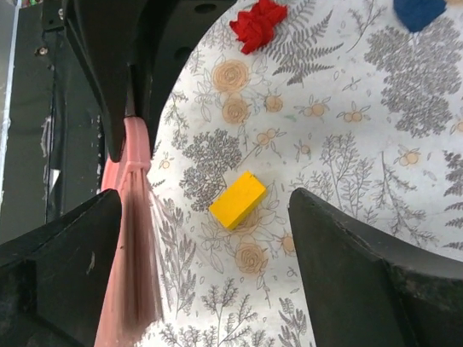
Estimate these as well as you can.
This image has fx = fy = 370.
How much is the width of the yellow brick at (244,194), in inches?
About 1.1 in, judging by the image.

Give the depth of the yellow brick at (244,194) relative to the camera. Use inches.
13.0 in or so.

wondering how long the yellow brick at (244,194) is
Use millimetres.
About 49 mm.

